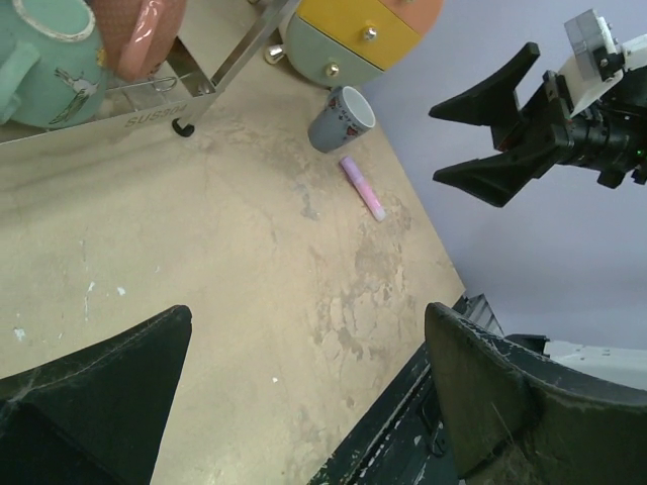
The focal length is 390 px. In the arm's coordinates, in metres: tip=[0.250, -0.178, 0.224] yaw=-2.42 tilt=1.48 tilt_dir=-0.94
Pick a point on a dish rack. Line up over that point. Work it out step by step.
Dish rack: pixel (172, 103)
Where the gripper would land: (107, 408)
Offset right in the picture ~ -0.043 m, after correcting for the viewing angle (in raw pixels, the point is right of the landing spot)
Offset up in the picture ~ 0.225 m
Picture right, in the arm's axes = (cos(yaw), sin(yaw)) = (cos(-2.42), sin(-2.42)) = (-0.751, -0.661)
Picture up, in the arm's axes = (-sin(yaw), cos(yaw)) = (0.661, -0.751)
Move = offset right * picture right + offset up * picture up = -0.043 * (-0.751, -0.661) + 0.225 * (0.661, -0.751) = (0.181, -0.141) m
Target = tip + move = (0.250, -0.178) + (0.181, -0.141) = (0.431, -0.319) m
Distance to move = sqrt(0.181**2 + (-0.141)**2) = 0.229 m
Already lined up (within 0.02 m)? 0.229 >= 0.02, so no
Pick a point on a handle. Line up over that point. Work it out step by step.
Handle: pixel (25, 56)
Where the gripper would land: (107, 408)
Offset right in the picture ~ -0.130 m
Offset up in the picture ~ 0.161 m
Picture right, in the arm's axes = (cos(yaw), sin(yaw)) = (cos(-2.42), sin(-2.42)) = (-0.751, -0.661)
Picture up, in the arm's axes = (-sin(yaw), cos(yaw)) = (0.661, -0.751)
Move = offset right * picture right + offset up * picture up = -0.130 * (-0.751, -0.661) + 0.161 * (0.661, -0.751) = (0.204, -0.035) m
Target = tip + move = (0.250, -0.178) + (0.204, -0.035) = (0.454, -0.213) m
Distance to move = sqrt(0.204**2 + (-0.035)**2) = 0.207 m
Already lined up (within 0.02 m)? 0.207 >= 0.02, so no
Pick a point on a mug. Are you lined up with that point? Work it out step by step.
Mug: pixel (53, 55)
Where the gripper would land: (107, 408)
Offset right in the picture ~ -0.121 m
Offset up in the picture ~ 0.172 m
Picture right, in the arm's axes = (cos(yaw), sin(yaw)) = (cos(-2.42), sin(-2.42)) = (-0.751, -0.661)
Picture up, in the arm's axes = (-sin(yaw), cos(yaw)) = (0.661, -0.751)
Move = offset right * picture right + offset up * picture up = -0.121 * (-0.751, -0.661) + 0.172 * (0.661, -0.751) = (0.205, -0.049) m
Target = tip + move = (0.250, -0.178) + (0.205, -0.049) = (0.455, -0.227) m
Distance to move = sqrt(0.205**2 + (-0.049)**2) = 0.211 m
Lined up (within 0.02 m)? 0.211 >= 0.02, so no
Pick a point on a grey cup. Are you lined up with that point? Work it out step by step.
Grey cup: pixel (347, 116)
Where the gripper would land: (107, 408)
Offset right in the picture ~ 0.170 m
Offset up in the picture ~ 0.393 m
Picture right, in the arm's axes = (cos(yaw), sin(yaw)) = (cos(-2.42), sin(-2.42)) = (-0.751, -0.661)
Picture up, in the arm's axes = (-sin(yaw), cos(yaw)) = (0.661, -0.751)
Move = offset right * picture right + offset up * picture up = 0.170 * (-0.751, -0.661) + 0.393 * (0.661, -0.751) = (0.132, -0.408) m
Target = tip + move = (0.250, -0.178) + (0.132, -0.408) = (0.382, -0.586) m
Distance to move = sqrt(0.132**2 + (-0.408)**2) = 0.429 m
Lined up (within 0.02 m)? 0.429 >= 0.02, so no
